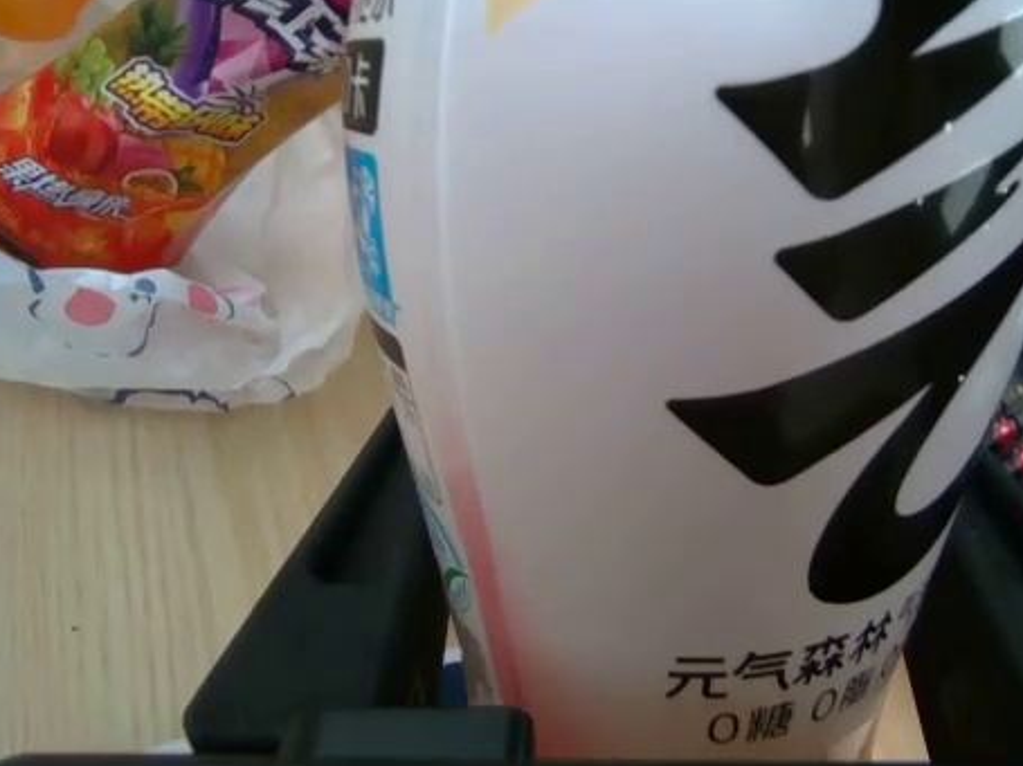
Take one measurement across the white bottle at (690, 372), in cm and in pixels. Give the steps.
Actual size ≈ 5.6 cm
Edges: (394, 372), (1010, 372)
Size in the image = 1010 − 394 = 616 px
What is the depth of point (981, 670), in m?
0.076
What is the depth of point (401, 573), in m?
0.079
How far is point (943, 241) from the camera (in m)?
0.057
